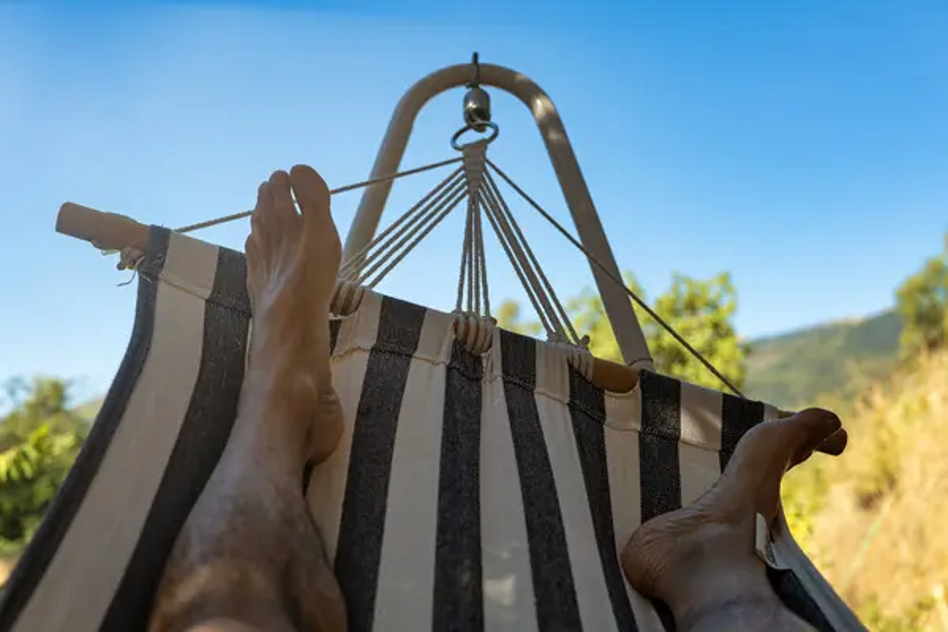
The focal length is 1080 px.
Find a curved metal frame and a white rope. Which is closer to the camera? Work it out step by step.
Curved metal frame: pixel (560, 165), depth ~ 184.7 cm
White rope: pixel (332, 193), depth ~ 146.9 cm
Comparison: 146.9 < 184.7
Closer to the camera: white rope
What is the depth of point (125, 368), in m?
1.17
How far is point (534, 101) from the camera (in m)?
1.91
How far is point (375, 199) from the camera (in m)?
1.81
